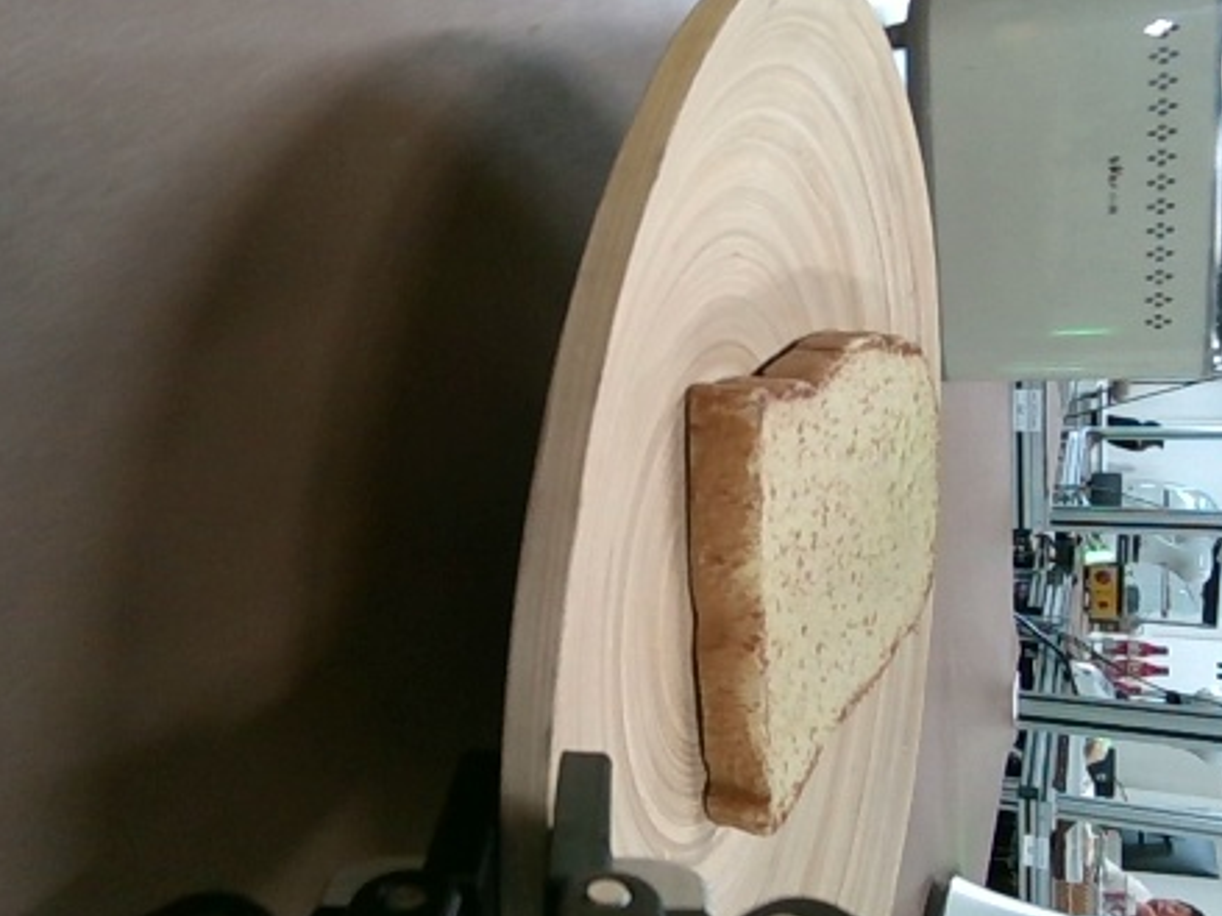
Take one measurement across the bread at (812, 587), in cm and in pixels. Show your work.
Real size: about 10.9 cm
Edges: (812, 335), (812, 767)
Size in the image = 767 - 335 = 432 px
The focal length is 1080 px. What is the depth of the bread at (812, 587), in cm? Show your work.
Distance = focal length * real size / size in the image = 1080 * 10.9 / 432 = 27.2 cm
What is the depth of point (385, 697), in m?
0.203
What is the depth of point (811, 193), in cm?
27.7
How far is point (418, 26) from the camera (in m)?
0.214
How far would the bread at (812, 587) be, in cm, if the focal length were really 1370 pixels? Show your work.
Distance = focal length * real size / size in the image = 1370 * 10.9 / 432 = 34.6 cm
